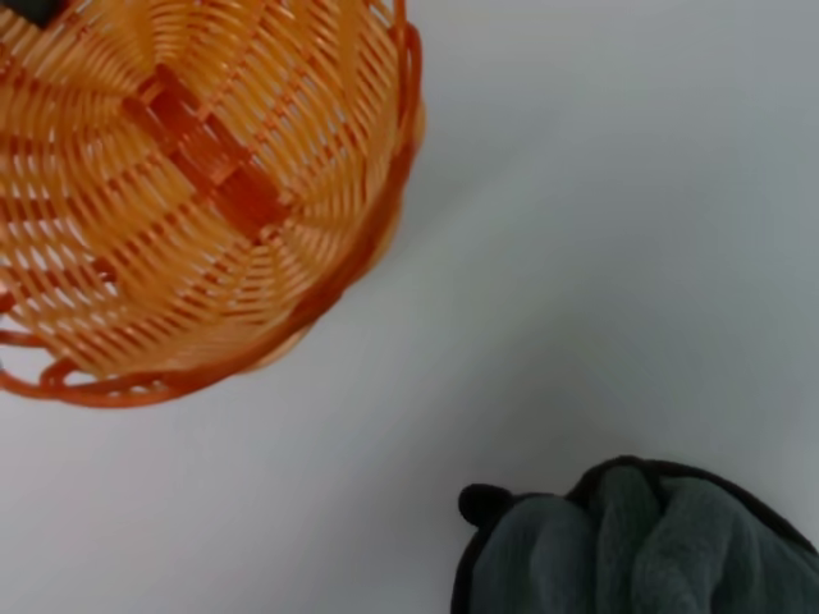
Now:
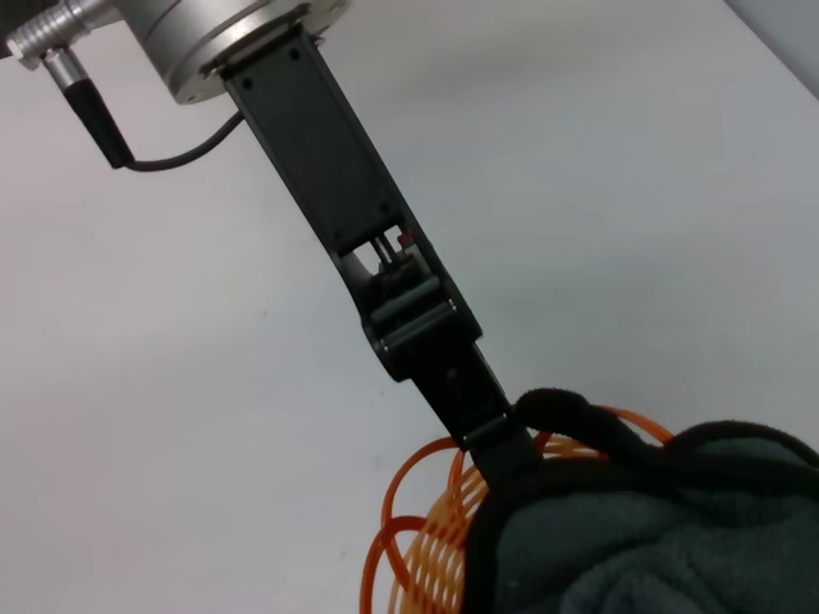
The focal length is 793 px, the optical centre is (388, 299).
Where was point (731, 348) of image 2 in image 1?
out of view
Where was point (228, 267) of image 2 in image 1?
out of view
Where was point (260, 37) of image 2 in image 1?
out of view
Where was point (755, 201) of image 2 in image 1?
out of view
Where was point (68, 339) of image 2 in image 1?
out of view
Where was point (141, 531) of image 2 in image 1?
out of view
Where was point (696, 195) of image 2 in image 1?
out of view
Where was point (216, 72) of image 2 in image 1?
out of view
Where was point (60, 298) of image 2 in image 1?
out of view
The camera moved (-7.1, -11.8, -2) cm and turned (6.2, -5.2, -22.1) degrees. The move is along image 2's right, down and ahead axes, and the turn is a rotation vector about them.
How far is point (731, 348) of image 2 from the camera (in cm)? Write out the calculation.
Match in image 1: out of view, so can't triangulate
Depth by eye ≈ 36.8 cm
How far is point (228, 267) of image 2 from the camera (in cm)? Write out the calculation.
Match in image 1: out of view, so can't triangulate
Depth by eye ≈ 40.2 cm
